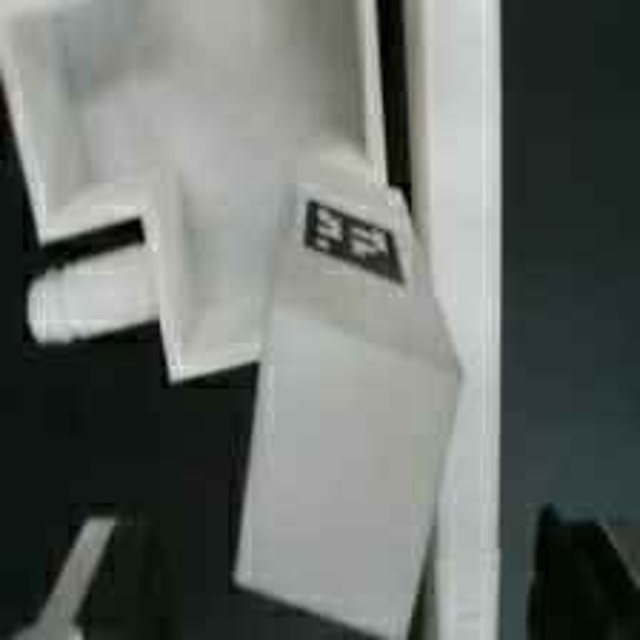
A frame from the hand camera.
Query: Calculate the distance from point <75, 461> to point <395, 530>. Use cm. Round it. Say it as you would aloud.
Result: Fifteen centimetres.
Query: Which is farther out, point <167, 464> or point <395, 530>?
Result: Point <167, 464>.
Query: Give the depth of point <464, 492> relative to the camera. Use cm. Round it. Say it as you would aloud.
Result: Fifteen centimetres.
Query: which of point <315, 575> and point <215, 364> does the camera see from farther away
Result: Point <215, 364>.
Query: the depth at point <275, 78>? Use cm. Round it. Say it as you would aloud.
Result: Fifteen centimetres.
